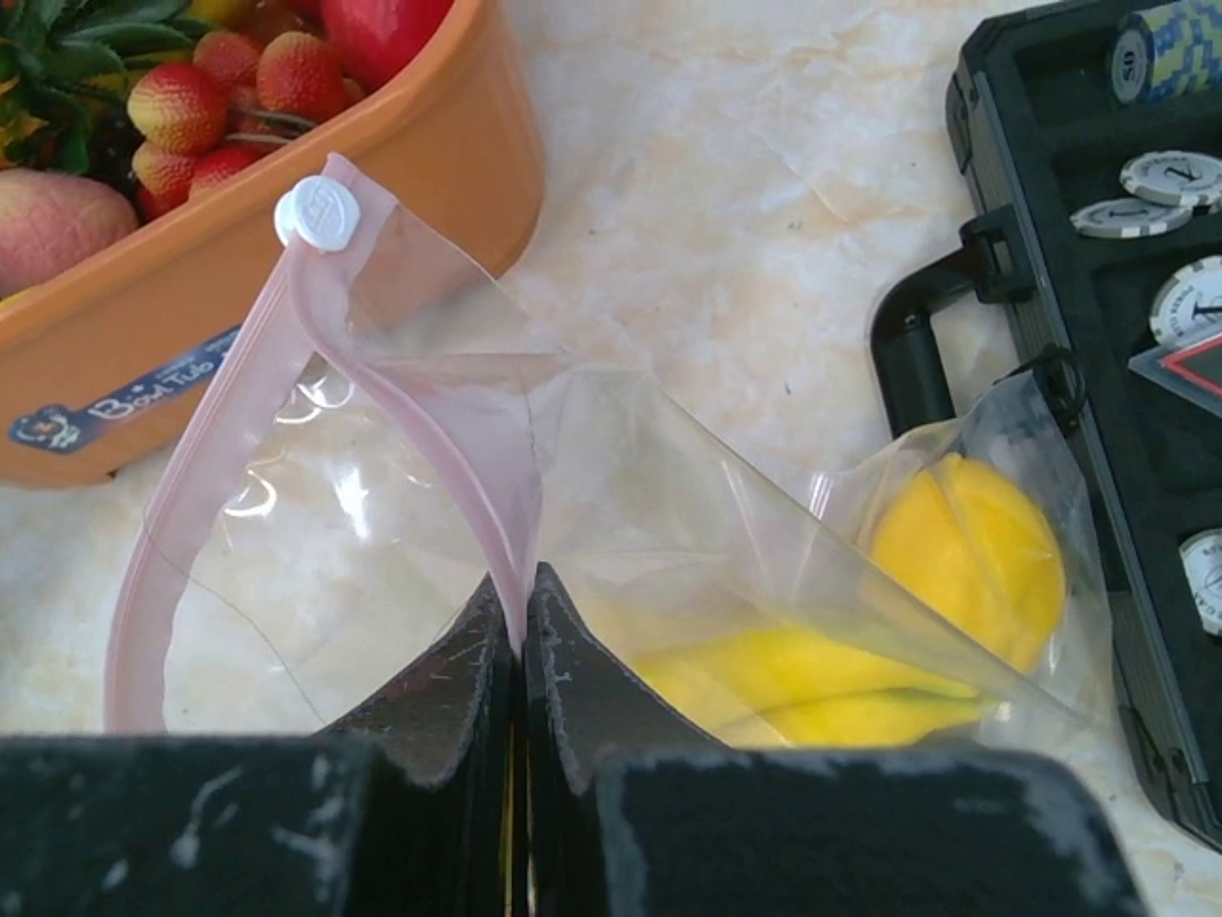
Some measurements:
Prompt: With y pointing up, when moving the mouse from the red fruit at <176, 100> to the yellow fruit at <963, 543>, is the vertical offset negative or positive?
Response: Negative

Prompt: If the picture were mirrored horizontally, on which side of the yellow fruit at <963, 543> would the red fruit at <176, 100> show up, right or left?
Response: Right

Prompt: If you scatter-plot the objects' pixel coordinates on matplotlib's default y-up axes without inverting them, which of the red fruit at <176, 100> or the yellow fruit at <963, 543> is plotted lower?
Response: The red fruit

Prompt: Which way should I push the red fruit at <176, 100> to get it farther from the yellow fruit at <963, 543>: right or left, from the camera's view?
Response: Left

